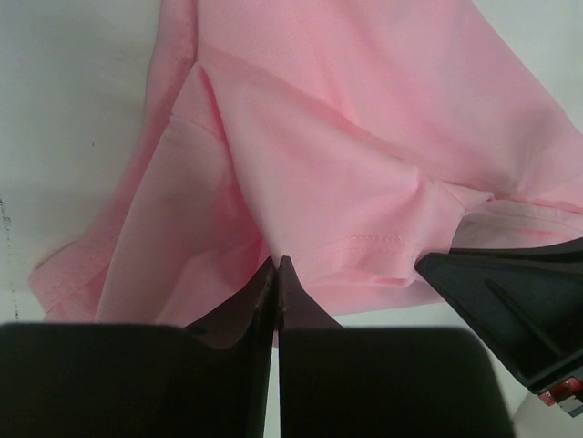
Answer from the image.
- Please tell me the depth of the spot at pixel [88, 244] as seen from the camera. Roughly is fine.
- 13 cm
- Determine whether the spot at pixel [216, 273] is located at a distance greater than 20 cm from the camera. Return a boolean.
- False
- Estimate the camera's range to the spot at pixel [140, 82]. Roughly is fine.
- 12 cm
